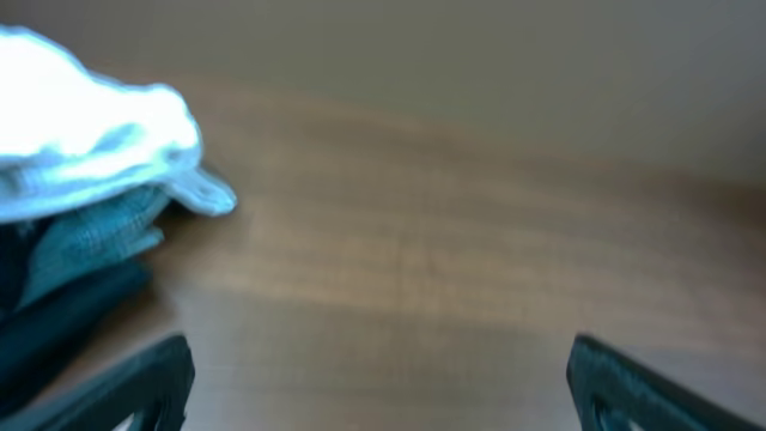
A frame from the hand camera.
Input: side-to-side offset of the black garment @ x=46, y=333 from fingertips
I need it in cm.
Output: 21.6 left
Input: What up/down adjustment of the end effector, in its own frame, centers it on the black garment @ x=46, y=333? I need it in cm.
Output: 10.3 down
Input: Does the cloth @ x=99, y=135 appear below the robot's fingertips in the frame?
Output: No.
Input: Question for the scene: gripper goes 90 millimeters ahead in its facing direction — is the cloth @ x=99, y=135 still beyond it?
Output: Yes.
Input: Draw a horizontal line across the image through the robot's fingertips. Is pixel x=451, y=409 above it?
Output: No.
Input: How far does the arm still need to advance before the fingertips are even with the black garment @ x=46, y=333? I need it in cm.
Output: 11.7
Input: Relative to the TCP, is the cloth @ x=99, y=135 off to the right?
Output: No.
